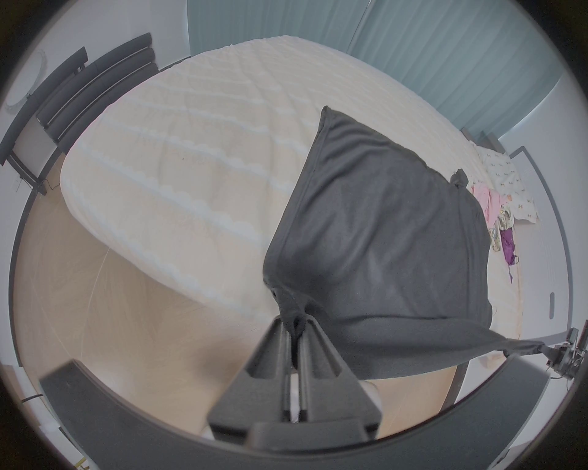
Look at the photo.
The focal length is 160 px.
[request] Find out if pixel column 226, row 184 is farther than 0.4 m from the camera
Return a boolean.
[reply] false
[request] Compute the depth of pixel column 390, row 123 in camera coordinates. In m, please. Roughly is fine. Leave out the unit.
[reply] 0.33
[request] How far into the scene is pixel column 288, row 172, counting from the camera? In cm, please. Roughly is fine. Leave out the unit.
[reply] 20
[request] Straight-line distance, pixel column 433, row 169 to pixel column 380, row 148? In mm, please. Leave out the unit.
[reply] 207
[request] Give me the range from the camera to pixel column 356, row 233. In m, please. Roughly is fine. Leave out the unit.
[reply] 0.19
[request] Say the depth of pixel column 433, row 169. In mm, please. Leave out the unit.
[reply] 318
